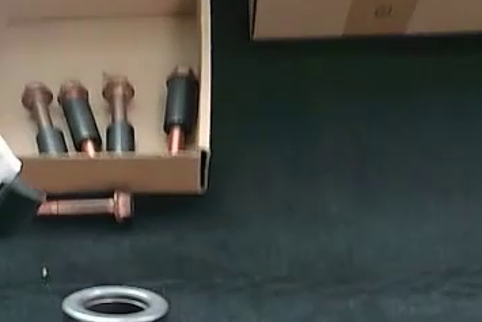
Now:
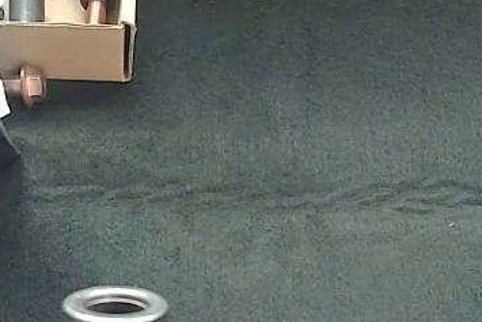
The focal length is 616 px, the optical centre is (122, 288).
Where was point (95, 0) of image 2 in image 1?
[175, 127]
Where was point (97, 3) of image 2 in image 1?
[177, 129]
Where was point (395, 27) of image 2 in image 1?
[437, 135]
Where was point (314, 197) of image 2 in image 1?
[368, 284]
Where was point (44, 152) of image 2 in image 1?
[135, 254]
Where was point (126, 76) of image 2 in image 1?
[203, 189]
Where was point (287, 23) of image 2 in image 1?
[339, 137]
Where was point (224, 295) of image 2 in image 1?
out of view
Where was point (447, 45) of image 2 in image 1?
out of view
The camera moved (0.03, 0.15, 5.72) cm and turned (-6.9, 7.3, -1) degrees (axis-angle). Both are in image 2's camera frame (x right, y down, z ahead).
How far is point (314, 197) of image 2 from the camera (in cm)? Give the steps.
In image 1: (368, 284)
Lens distortion: small
Without the rotation = (368, 284) rotated by (6.9, -7.3, 1) degrees = (283, 215)
Disparity in x = 283 - 314 = -31 px
Pixels from centre = 283 - 122 = 161 px
Depth = (focal length × move right - pixels from centre × move ahead) / disparity = (616 × 0.03 - 161 × 5.72) / (-31) = (18.48 - 920.92) / (-31) = -902.44 / (-31) = 29.1 cm
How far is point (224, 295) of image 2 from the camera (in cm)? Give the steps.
In image 1: out of view, so can't triangulate
Depth by eye ≈ 27.9 cm
